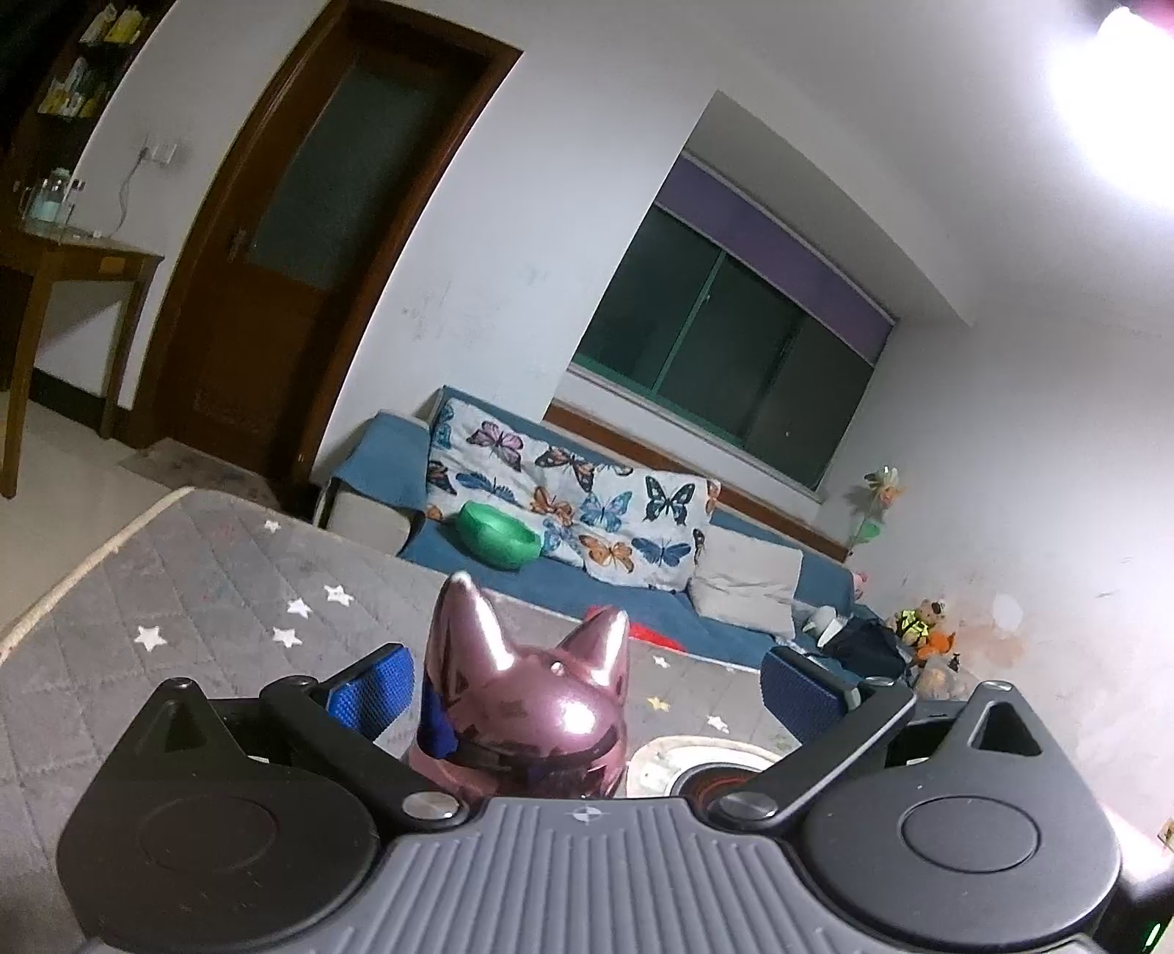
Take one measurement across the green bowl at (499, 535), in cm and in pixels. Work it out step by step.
Actual size ~ 25.1 cm
Edges: (457, 517), (535, 559)
Size in the image = sqrt((535 - 457)**2 + (559 - 517)**2) = 89 px
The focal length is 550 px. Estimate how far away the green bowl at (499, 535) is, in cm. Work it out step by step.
Distance = focal length * actual size / size in the image = 550 * 25.1 / 89 = 155.1 cm
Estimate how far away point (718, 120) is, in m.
2.008
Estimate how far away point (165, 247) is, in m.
1.427
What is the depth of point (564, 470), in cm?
195.3
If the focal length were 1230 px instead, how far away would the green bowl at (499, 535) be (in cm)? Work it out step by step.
Distance = focal length * actual size / size in the image = 1230 * 25.1 / 89 = 346.9 cm
